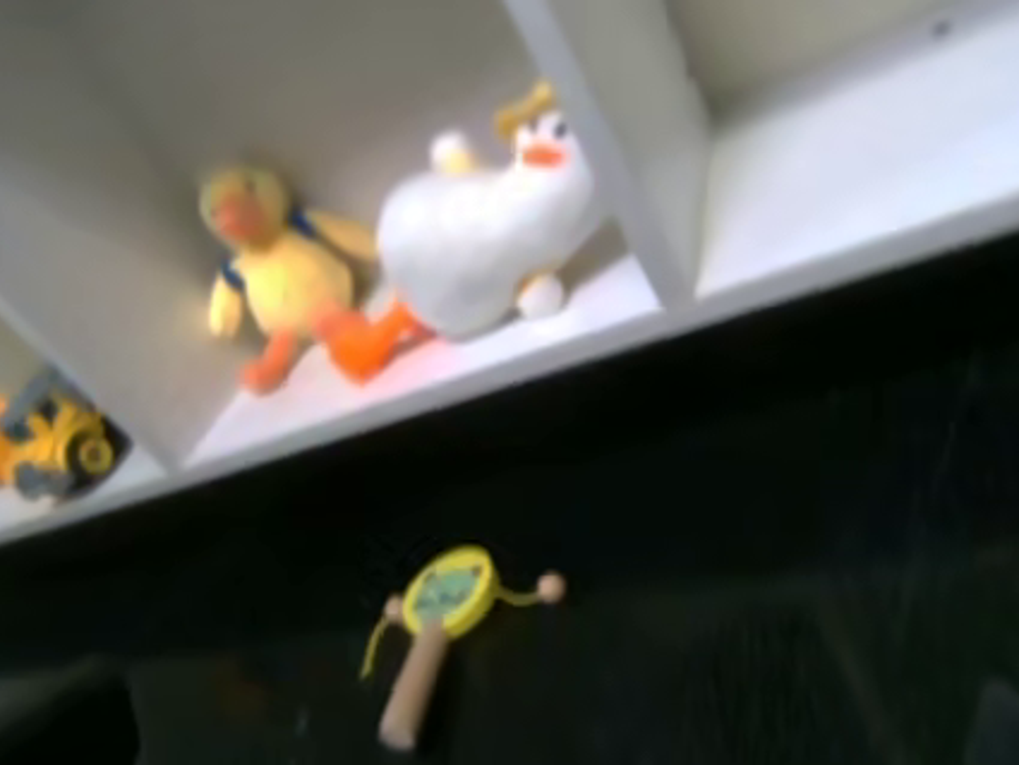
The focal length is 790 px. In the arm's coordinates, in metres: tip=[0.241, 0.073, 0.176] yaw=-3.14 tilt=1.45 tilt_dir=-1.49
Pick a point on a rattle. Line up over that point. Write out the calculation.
Rattle: at (432, 615)
Where the gripper would land: below the picture
Offset right in the picture ≈ -0.132 m
Offset up in the picture ≈ 0.183 m
Picture right, in the arm's axes = (cos(yaw), sin(yaw)) = (cos(-3.14), sin(-3.14)) = (-1.000, -0.002)
Picture up, in the arm's axes = (-sin(yaw), cos(yaw)) = (0.002, -1.000)
Move = offset right · picture right + offset up · picture up = -0.132 · (-1.000, -0.002) + 0.183 · (0.002, -1.000) = (0.132, -0.183) m
Target = tip + move = (0.241, 0.073) + (0.132, -0.183) = (0.373, -0.110) m
Distance to move = √(0.132² + (-0.183)²) = 0.226 m
Lined up already (within 0.02 m)? 0.226 ≥ 0.02, so no
